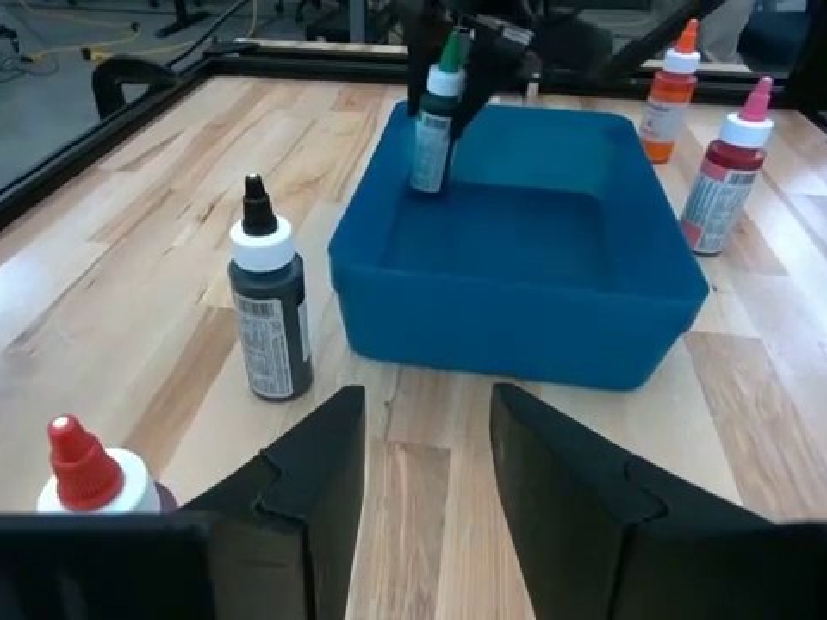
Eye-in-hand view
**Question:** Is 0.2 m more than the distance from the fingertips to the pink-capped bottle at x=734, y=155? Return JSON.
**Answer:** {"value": false}

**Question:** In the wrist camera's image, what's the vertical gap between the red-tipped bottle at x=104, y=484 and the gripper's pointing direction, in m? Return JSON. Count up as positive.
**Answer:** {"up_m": -0.031}

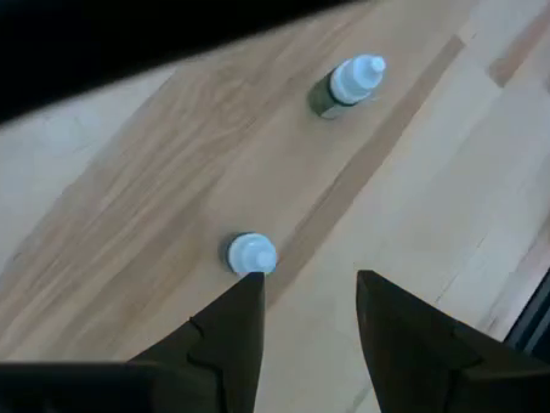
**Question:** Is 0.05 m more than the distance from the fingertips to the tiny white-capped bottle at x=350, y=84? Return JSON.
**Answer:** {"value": false}

